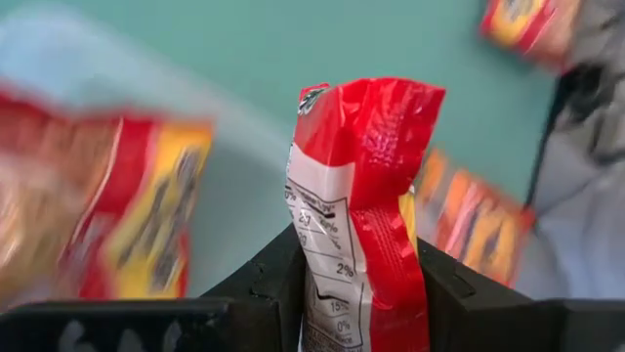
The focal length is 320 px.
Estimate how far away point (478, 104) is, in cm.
31.6
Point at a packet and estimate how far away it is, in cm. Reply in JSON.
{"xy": [361, 211], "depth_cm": 6.7}
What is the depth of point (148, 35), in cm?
20.1
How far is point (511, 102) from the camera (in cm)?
33.5
